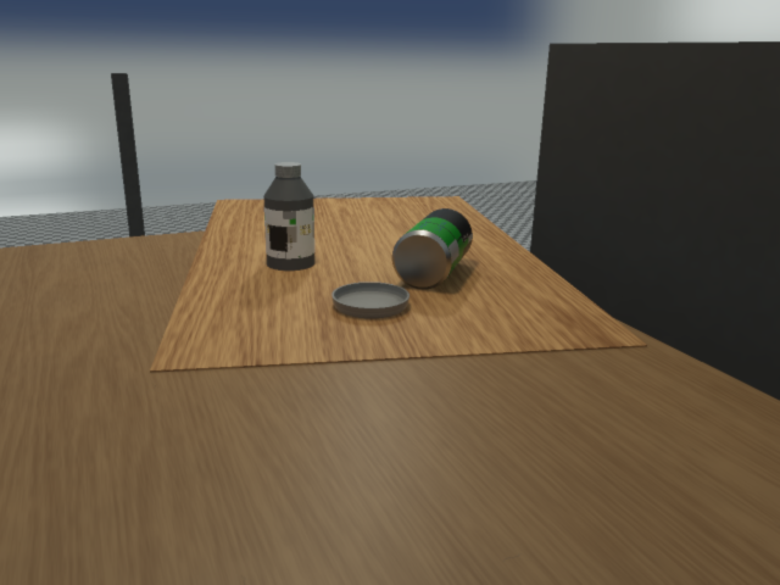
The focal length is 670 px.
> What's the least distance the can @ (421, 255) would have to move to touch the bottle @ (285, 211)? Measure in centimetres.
11 centimeters
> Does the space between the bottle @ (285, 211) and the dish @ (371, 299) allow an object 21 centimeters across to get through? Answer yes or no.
No
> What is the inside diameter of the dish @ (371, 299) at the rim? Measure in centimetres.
7 centimeters
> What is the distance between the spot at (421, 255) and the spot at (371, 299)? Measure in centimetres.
7 centimeters
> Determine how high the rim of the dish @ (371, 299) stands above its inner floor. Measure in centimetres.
1 centimeter
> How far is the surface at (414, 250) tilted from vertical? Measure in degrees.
0 deg
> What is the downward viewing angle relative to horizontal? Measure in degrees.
20 deg
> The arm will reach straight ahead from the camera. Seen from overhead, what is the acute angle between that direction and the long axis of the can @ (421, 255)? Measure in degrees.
18 deg
